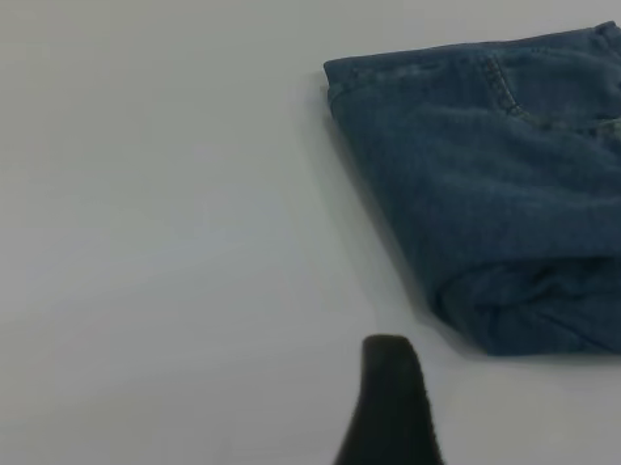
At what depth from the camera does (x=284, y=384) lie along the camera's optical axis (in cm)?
45.6

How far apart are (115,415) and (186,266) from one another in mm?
100

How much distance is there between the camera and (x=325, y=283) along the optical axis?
1.620 feet

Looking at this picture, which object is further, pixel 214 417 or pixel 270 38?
pixel 270 38

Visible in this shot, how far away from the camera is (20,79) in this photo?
57.3 centimetres

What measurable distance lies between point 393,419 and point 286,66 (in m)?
0.520

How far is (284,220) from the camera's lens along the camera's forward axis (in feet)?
1.701

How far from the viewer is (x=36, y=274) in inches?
19.08

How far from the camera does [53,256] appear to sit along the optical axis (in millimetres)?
493

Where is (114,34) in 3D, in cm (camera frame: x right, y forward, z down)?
(-14.9, 60.6, -15.1)

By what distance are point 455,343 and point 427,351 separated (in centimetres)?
1.8

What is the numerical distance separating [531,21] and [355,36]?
0.141 meters

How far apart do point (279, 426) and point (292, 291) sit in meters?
0.084

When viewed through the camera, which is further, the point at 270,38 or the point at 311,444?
the point at 270,38

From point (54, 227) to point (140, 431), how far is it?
14.8 centimetres

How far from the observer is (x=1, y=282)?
48.0 cm

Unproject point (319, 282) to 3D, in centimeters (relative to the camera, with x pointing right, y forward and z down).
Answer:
(0.5, 49.4, 3.1)

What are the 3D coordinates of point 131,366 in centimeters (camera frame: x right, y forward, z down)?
(-10.2, 45.7, 7.6)

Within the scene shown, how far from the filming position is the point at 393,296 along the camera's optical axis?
0.492 metres

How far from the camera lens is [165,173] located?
533 mm
